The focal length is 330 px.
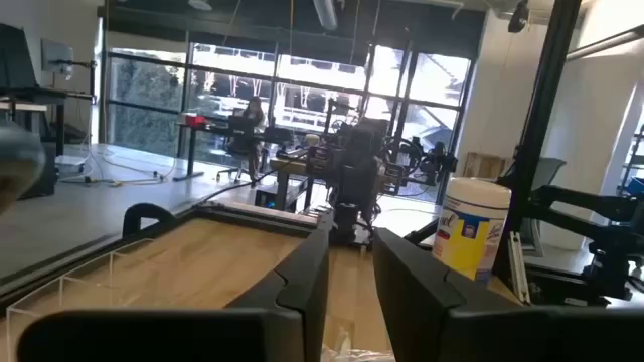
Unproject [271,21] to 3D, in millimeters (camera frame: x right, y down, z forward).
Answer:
(-711, -2185, 4358)

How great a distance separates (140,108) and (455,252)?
523.6 centimetres

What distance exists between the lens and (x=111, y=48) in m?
4.64

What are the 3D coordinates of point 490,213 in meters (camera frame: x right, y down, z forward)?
(0.276, 0.049, 0.537)

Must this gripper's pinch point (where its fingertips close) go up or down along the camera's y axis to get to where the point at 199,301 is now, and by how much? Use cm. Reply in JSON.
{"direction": "down", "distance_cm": 14.5}

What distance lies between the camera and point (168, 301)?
0.44 meters

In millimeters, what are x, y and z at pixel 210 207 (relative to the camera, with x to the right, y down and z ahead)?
(-285, 59, 819)

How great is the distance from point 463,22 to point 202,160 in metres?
3.93

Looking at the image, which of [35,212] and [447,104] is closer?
[35,212]

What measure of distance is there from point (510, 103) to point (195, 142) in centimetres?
421.7

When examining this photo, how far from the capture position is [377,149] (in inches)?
24.17

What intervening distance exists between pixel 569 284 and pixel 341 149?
0.58 m

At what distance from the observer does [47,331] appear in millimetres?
35

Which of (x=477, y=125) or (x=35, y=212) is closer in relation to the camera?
(x=35, y=212)

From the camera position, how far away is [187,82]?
15.130 ft

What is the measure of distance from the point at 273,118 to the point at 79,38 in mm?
2785

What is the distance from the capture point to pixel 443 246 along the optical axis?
57.9 centimetres

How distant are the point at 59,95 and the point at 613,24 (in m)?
6.01

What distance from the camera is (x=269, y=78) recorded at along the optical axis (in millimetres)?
4482

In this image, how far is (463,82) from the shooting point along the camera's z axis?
422.5 cm

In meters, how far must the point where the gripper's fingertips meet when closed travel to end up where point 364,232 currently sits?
0.68

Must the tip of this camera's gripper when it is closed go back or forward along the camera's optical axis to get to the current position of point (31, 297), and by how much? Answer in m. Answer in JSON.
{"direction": "forward", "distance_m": 0.289}

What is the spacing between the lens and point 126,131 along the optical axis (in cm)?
481.1

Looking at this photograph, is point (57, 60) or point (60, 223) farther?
point (57, 60)

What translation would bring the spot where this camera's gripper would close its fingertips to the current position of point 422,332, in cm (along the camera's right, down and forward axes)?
(1.0, 1.2, -4.2)

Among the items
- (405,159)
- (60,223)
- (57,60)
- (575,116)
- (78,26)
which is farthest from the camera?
(78,26)

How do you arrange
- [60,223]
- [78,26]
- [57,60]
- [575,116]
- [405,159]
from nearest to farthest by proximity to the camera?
[405,159], [60,223], [57,60], [575,116], [78,26]
